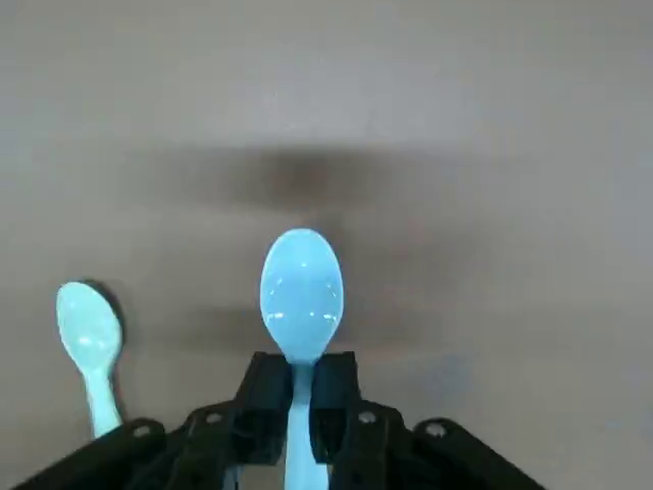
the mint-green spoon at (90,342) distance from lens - 22.3 centimetres
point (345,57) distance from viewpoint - 19.9 centimetres
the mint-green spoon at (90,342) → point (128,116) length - 12.8 centimetres
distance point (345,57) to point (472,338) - 17.3 centimetres
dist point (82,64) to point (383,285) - 19.4 centimetres
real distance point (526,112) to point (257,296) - 17.7 centimetres
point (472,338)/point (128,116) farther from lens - Point (472,338)
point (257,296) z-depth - 22.5 centimetres
